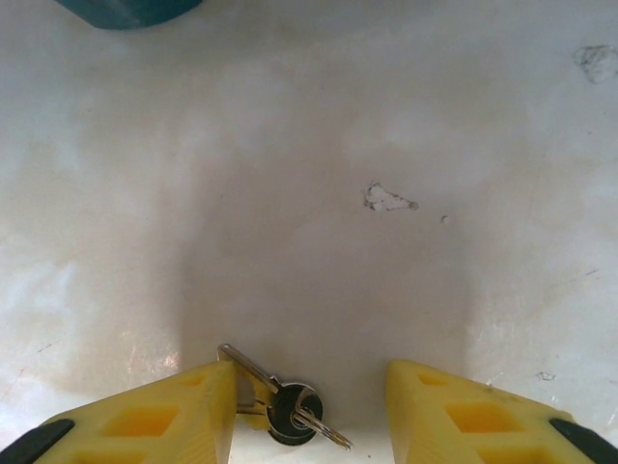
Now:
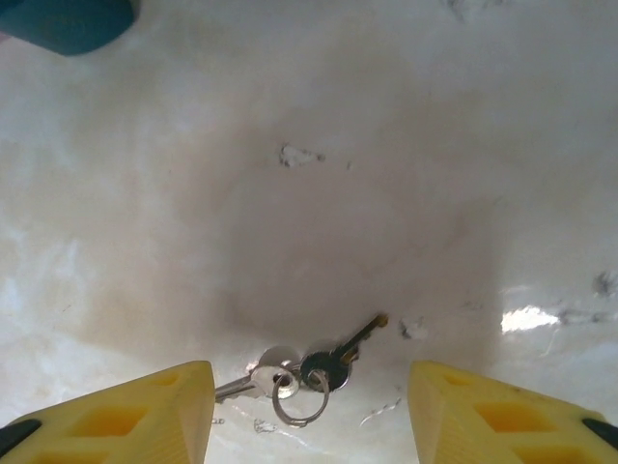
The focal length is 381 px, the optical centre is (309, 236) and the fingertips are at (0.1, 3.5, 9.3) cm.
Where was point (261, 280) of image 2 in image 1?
[318, 334]
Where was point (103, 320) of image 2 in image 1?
[98, 364]
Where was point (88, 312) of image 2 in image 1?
[77, 354]
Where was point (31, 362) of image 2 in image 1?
out of view
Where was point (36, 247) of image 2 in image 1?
[9, 267]
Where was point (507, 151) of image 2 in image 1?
[614, 224]
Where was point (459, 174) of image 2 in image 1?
[559, 242]
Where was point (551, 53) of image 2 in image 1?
out of view
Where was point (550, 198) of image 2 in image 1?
out of view
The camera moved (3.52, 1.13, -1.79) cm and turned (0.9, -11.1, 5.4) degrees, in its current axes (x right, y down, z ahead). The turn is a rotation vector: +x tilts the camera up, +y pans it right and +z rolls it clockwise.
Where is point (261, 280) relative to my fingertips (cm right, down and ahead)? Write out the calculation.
Same point in image 1: (318, 334)
Lens distortion: small
Corrected for the turn = (318, 334) rotated by (-0.9, 11.1, -5.4) degrees = (403, 338)
Disparity in x = 403 - 261 = 142 px
Pixels from centre = 403 - 309 = 94 px
Depth = (focal length · move right - pixels from centre · move ahead) / disparity = (381 · 3.52 - 94 · (-1.79)) / 142 = (1341.12 - (-168.26)) / 142 = 1509.38 / 142 = 10.6 cm
Right of the camera = (x - centre x) · depth / focal length = (261 - 309) · 10.6 / 381 = -1.3 cm
Down from the camera = (y - centre y) · depth / focal length = (280 - 236) · 10.6 / 381 = 1.2 cm
From the fingertips = (right, down, depth) - fingertips = (-1.3, 1.2, 10.6) - (0.1, 3.5, 9.3) = (-1.4, -2.3, 1.3) cm
Would closing now pinch that exact spot? no
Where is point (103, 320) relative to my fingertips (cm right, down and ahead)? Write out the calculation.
Same point in image 1: (98, 364)
Lens distortion: small
Corrected for the turn = (98, 364) rotated by (-0.9, 11.1, -5.4) degrees = (197, 375)
Disparity in x = 197 - 103 = 94 px
Pixels from centre = 197 - 309 = -112 px
Depth = (focal length · move right - pixels from centre · move ahead) / disparity = (381 · 3.52 - (-112) · (-1.79)) / 94 = (1341.12 - 200.48) / 94 = 1140.64 / 94 = 12.1 cm
Right of the camera = (x - centre x) · depth / focal length = (103 - 309) · 12.1 / 381 = -6.5 cm
Down from the camera = (y - centre y) · depth / focal length = (320 - 236) · 12.1 / 381 = 2.7 cm
From the fingertips = (right, down, depth) - fingertips = (-6.5, 2.7, 12.1) - (0.1, 3.5, 9.3) = (-6.6, -0.8, 2.8) cm
Would closing now pinch that exact spot? no
